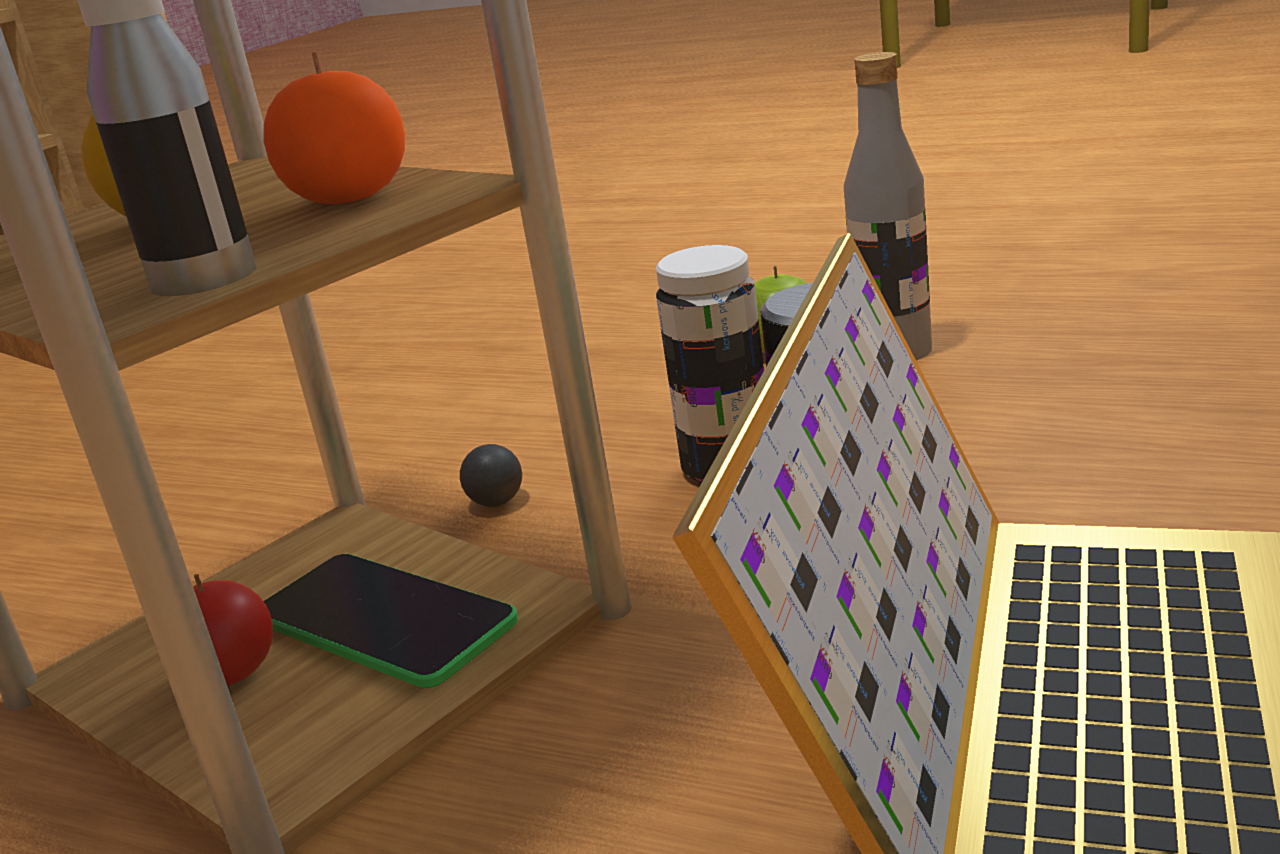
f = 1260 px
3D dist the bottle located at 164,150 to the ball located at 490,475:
38.3 centimeters.
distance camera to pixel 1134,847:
49.7 centimeters.
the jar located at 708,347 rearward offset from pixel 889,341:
12.4 centimeters.
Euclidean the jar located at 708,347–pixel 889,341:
15.3 centimeters.
